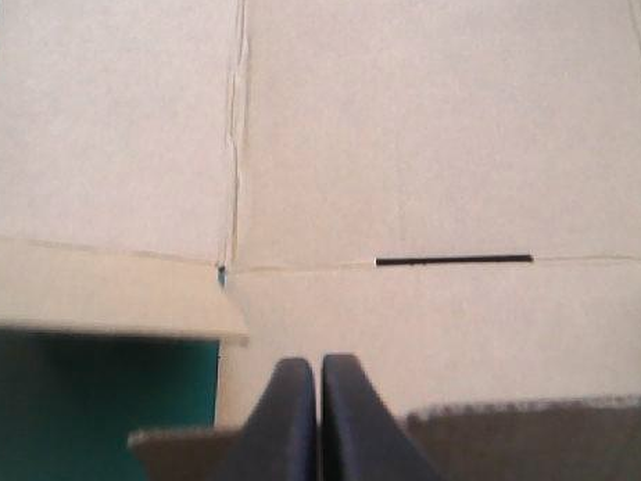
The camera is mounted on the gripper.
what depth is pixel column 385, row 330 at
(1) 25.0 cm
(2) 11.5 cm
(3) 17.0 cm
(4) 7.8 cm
1
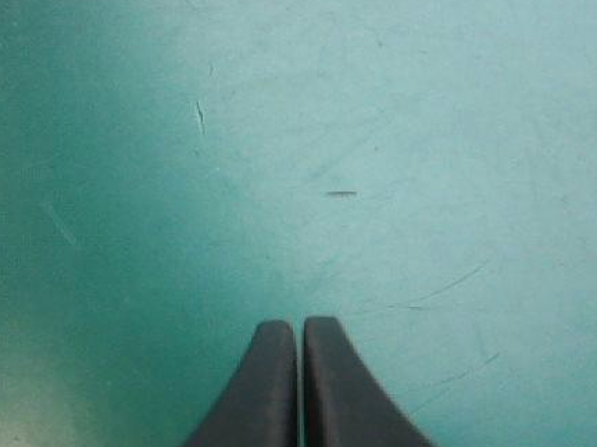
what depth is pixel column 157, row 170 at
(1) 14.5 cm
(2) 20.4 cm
2
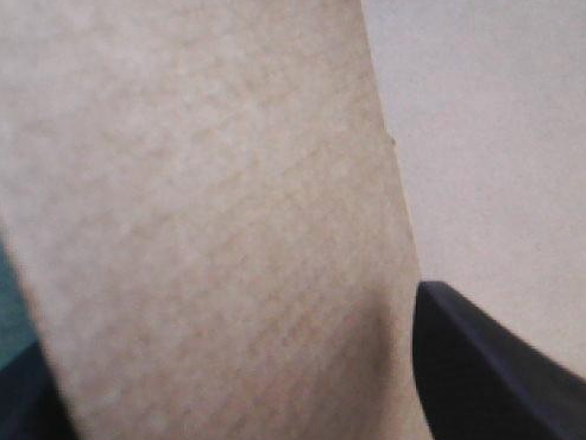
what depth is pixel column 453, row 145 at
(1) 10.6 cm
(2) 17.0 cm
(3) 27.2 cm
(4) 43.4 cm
2
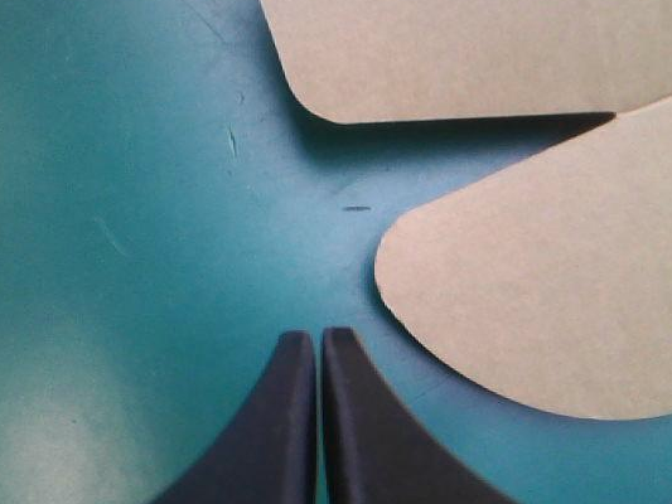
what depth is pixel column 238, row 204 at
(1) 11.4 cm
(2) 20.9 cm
2
